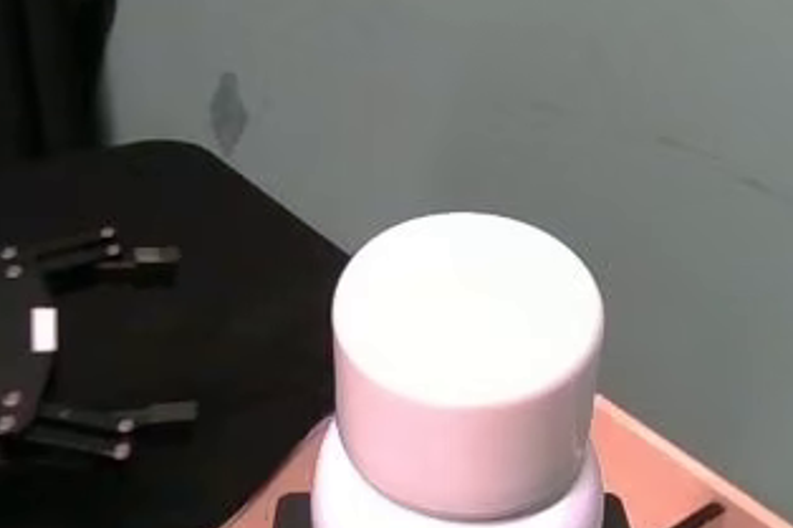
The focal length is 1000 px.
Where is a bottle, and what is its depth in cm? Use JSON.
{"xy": [455, 476], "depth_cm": 11.8}
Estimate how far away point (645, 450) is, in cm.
34.5
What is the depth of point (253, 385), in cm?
58.2
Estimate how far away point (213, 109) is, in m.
0.859
